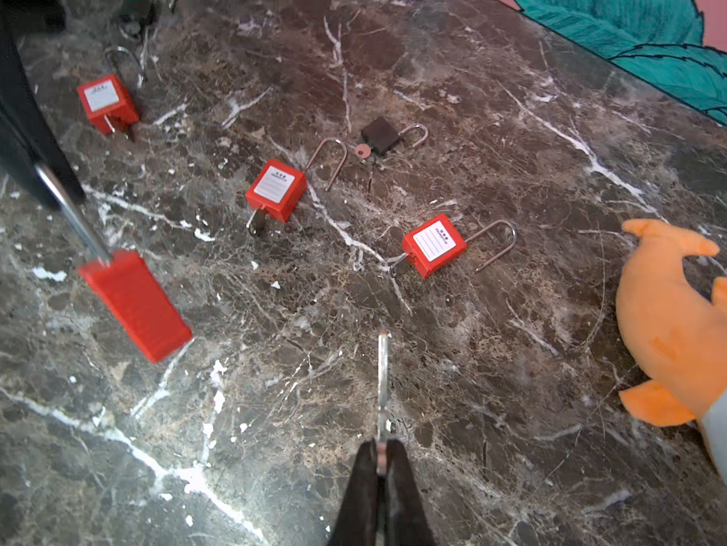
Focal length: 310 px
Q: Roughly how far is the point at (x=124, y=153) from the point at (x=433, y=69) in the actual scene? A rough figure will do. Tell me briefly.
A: approx 35 centimetres
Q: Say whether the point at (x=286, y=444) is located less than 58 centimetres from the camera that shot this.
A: yes
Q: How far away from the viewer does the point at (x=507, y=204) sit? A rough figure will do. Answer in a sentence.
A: That's 31 centimetres.
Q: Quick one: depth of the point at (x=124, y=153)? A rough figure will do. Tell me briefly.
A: 33 centimetres.
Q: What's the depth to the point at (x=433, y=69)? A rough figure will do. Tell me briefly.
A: Looks like 37 centimetres.
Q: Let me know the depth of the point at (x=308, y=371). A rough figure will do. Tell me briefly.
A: Maybe 26 centimetres.
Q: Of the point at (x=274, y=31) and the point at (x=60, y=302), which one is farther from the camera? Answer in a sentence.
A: It would be the point at (x=274, y=31).
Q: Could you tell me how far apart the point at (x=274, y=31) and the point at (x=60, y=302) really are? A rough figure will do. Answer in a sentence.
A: I get 36 centimetres.
